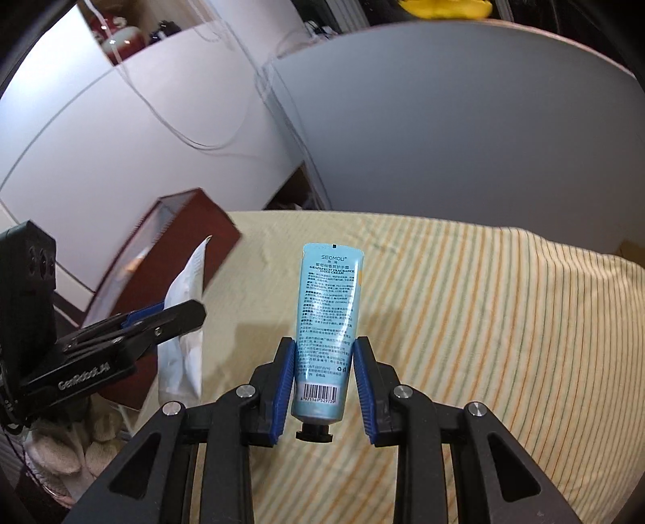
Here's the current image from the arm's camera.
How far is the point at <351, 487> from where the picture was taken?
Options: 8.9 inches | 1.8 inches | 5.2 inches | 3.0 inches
5.2 inches
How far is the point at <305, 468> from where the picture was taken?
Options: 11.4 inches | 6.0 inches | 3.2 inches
6.0 inches
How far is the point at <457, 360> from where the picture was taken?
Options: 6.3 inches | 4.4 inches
6.3 inches
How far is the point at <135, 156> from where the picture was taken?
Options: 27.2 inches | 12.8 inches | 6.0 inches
12.8 inches
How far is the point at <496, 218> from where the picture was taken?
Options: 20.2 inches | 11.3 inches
20.2 inches
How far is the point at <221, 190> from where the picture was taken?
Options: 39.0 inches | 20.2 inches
20.2 inches
